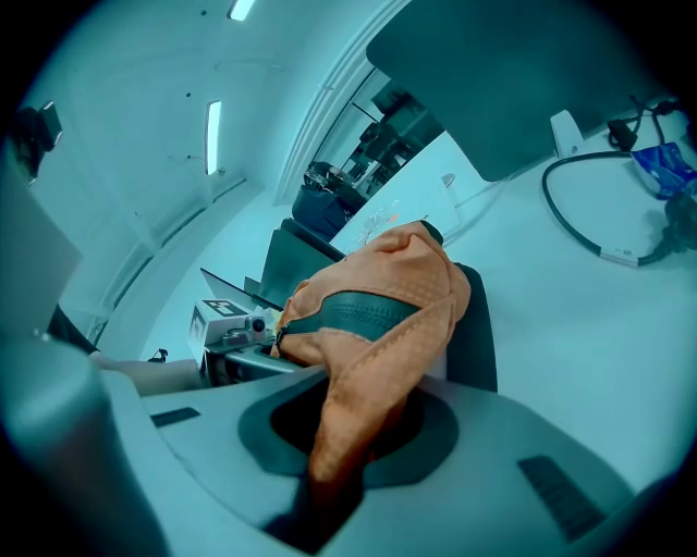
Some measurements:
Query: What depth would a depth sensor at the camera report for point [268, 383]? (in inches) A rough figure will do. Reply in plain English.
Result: About 3 inches from the camera.
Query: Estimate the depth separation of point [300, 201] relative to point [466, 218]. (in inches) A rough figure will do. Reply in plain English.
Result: 37 inches, approximately.
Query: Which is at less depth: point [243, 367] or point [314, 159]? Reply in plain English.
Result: The nearer one is point [243, 367].
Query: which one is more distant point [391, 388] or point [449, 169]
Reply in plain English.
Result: point [449, 169]
